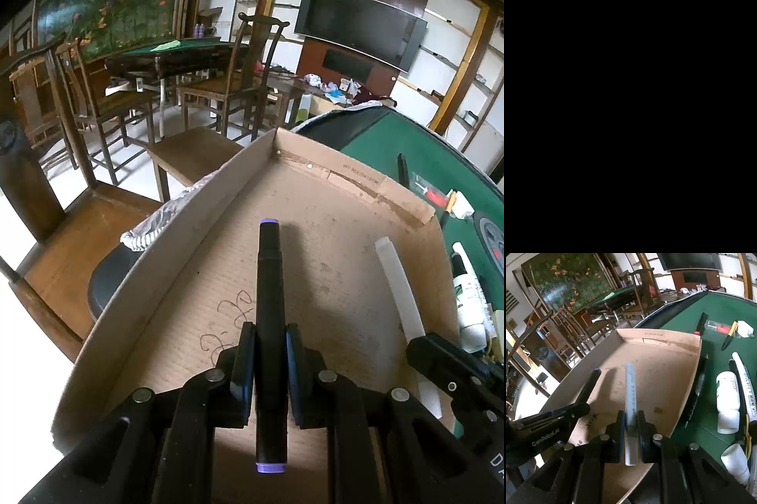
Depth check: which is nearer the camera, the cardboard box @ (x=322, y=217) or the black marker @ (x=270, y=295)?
the black marker

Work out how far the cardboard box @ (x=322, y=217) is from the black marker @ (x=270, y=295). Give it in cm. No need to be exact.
about 11 cm

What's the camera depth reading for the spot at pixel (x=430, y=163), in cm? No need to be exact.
about 39 cm

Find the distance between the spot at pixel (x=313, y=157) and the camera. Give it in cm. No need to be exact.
about 23 cm

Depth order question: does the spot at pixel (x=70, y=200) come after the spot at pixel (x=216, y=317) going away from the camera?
yes

